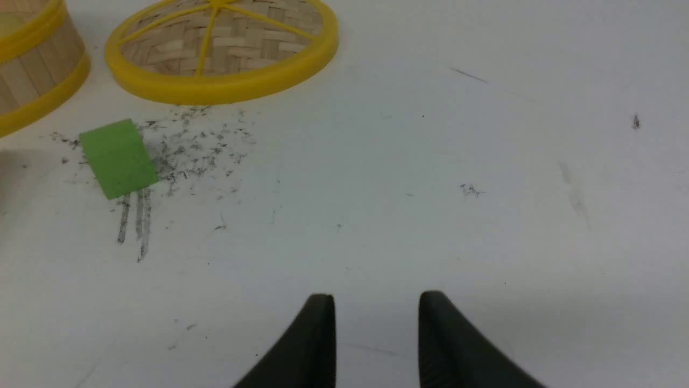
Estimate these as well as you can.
> Is the spot at pixel (6, 55) further back in the scene than the spot at pixel (288, 361)?
A. No
B. Yes
B
> Please estimate how far the spot at pixel (475, 268) lies from the spot at pixel (6, 55).
A. 14.8 inches
B. 8.0 inches
C. 27.3 inches
A
> How far is the spot at pixel (430, 186) from the spot at pixel (241, 235)?
A. 2.4 inches
B. 5.0 inches
B
> What depth does the camera see the spot at pixel (475, 268) at?
A. 15.7 inches
B. 10.8 inches
B
